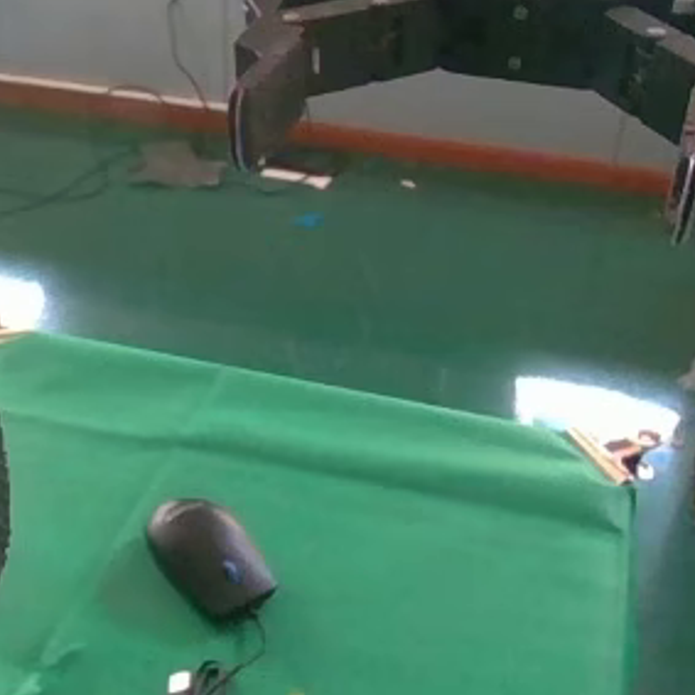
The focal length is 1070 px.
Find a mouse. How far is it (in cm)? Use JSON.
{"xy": [205, 556], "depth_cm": 65.8}
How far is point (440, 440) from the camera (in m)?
0.80
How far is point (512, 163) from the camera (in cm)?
291.5
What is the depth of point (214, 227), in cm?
258.3
